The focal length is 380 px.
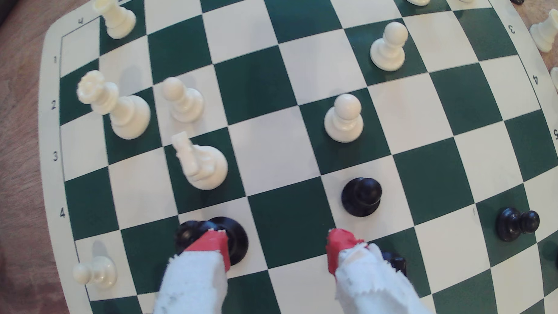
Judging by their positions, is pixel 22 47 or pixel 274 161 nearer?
pixel 274 161

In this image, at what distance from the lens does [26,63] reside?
21.8 cm

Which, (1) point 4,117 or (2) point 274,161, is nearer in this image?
(2) point 274,161

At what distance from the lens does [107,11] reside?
182 millimetres

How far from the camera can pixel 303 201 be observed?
0.178m

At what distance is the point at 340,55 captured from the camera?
192 mm

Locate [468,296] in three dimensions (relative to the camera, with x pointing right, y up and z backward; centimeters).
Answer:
(9.8, -7.3, -16.0)

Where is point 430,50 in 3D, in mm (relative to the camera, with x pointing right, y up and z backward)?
(84, 61, -188)

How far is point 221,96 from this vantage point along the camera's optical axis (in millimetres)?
193

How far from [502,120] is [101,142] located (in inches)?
9.03

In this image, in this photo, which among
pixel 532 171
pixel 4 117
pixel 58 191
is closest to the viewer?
pixel 532 171

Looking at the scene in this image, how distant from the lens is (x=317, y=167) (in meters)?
0.181

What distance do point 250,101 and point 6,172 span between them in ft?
0.638

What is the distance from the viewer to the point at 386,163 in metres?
0.178

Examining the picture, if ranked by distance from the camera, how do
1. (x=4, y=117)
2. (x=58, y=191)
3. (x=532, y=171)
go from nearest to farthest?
(x=532, y=171), (x=58, y=191), (x=4, y=117)

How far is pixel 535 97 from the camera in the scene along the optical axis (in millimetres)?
178

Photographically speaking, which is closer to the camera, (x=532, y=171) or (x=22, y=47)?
(x=532, y=171)

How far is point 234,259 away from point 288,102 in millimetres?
81

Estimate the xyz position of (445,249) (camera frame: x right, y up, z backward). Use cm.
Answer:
(8.3, -4.6, -16.7)

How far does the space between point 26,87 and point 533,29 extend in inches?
14.53

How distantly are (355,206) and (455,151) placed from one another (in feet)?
0.205

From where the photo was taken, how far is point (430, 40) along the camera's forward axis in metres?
0.190

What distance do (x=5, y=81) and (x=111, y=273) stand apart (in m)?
0.196
